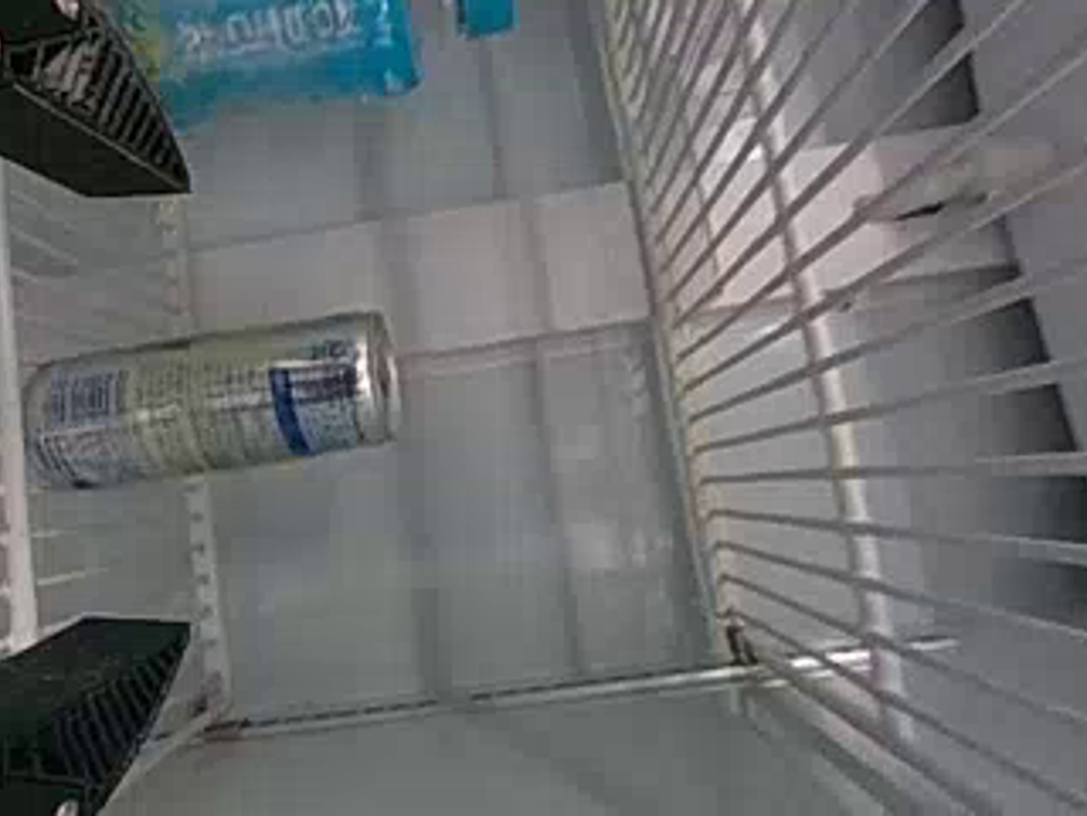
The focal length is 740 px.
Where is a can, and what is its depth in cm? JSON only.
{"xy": [253, 399], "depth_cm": 26.3}
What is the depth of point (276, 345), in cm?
26.9
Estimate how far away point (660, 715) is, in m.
0.33
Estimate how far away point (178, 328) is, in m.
0.43
